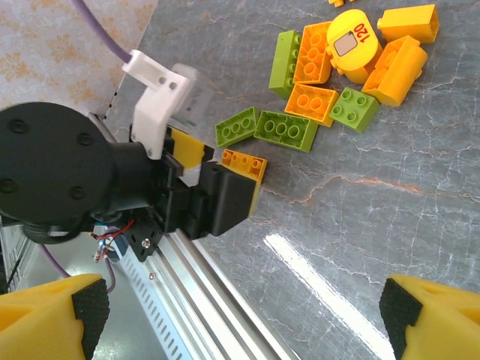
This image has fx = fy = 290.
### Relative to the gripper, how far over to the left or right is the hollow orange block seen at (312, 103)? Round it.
3 in to the right

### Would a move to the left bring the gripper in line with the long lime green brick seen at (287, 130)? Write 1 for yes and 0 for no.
0

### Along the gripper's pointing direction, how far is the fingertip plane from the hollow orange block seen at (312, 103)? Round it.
9 in

